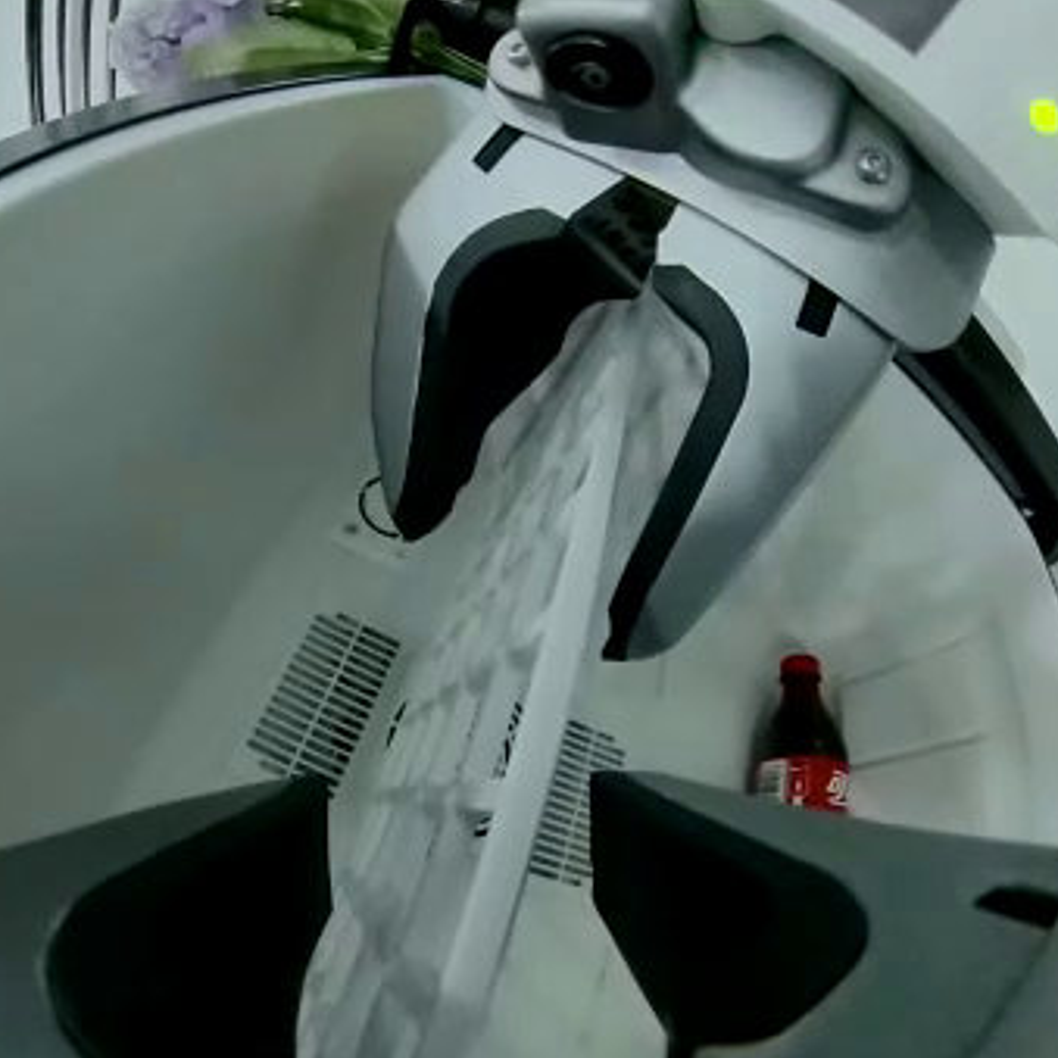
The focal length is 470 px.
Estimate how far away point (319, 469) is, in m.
0.269
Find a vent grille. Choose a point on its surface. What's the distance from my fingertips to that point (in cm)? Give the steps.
Where the fingertips would meet: at (510, 773), depth ≈ 11.0 cm
Vent grille: at (319, 688), depth ≈ 22.5 cm
Ahead = object depth − fingertip depth = 22.5 − 11.0 = 11.5 cm
Right of the fingertips ≈ -8.7 cm
Down from the fingertips ≈ 1.2 cm
Total distance = √(ahead² + right² + down²) = √(11.5² + (-8.7)² + 1.2²) = 14.5 cm
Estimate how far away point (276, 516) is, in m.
0.237
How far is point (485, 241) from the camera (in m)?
0.091
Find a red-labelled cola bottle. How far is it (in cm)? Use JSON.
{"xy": [806, 741], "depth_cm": 25.5}
